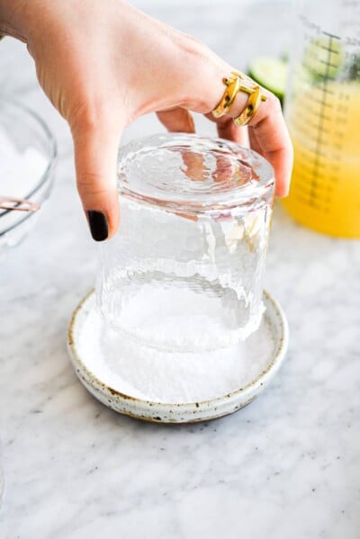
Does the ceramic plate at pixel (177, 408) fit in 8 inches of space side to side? Yes.
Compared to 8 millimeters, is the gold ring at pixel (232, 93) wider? Yes.
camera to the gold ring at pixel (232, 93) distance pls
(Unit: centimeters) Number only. 56.6
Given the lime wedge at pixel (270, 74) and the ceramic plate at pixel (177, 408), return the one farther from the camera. lime wedge
